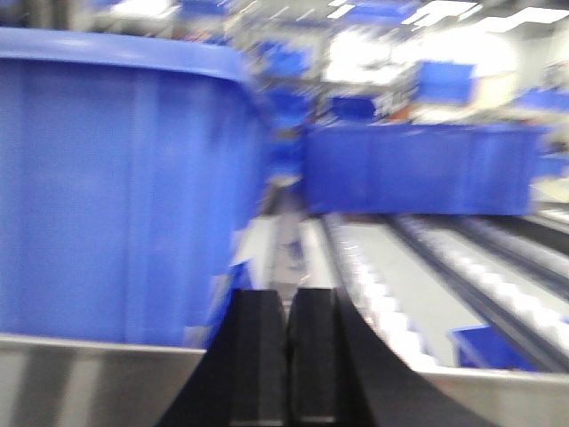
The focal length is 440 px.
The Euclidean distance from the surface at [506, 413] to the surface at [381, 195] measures 623 mm.
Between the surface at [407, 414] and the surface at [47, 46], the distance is 212 mm.
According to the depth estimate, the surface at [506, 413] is 225 mm from the camera.
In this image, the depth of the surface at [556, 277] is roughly 566 mm.
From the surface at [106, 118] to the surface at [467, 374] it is 224 mm.
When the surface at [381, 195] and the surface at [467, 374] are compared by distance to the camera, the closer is the surface at [467, 374].
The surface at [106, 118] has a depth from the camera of 220 mm.
